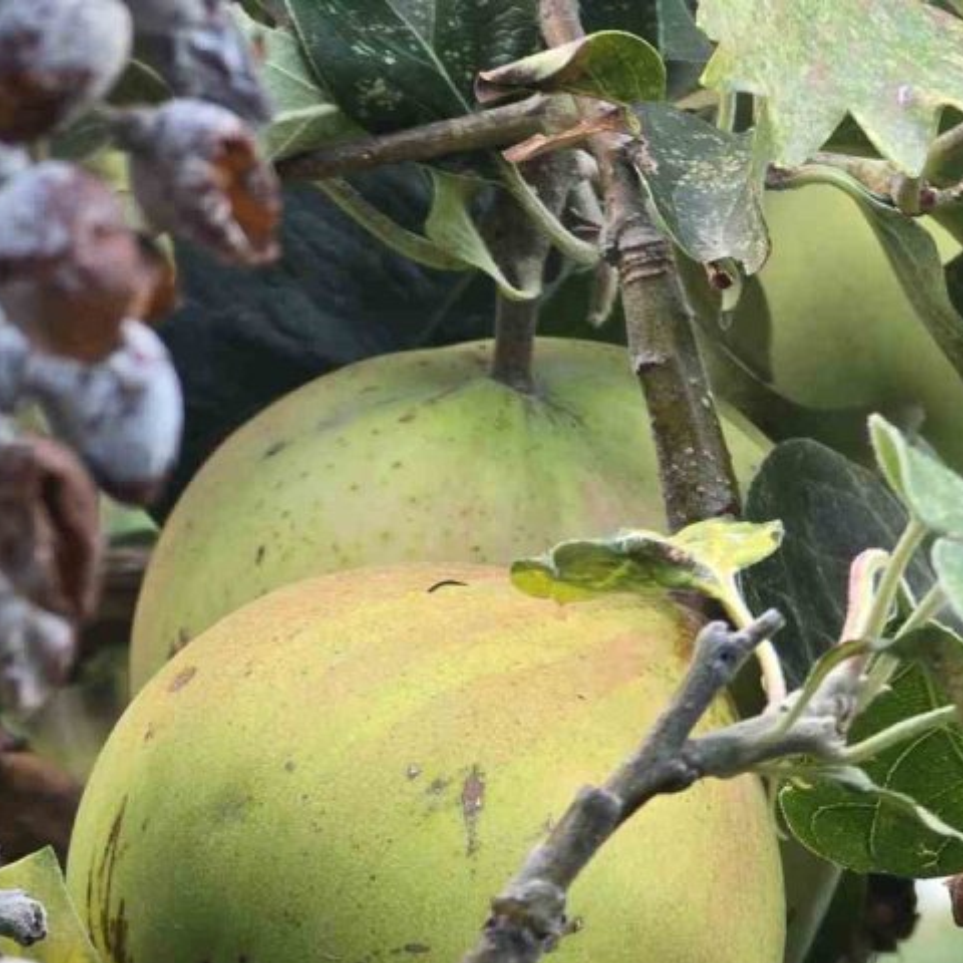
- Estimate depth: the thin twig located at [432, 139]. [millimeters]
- 484 mm
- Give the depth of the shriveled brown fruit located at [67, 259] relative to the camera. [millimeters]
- 268 mm
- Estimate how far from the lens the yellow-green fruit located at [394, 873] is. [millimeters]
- 422 mm
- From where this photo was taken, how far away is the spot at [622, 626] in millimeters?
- 450 mm
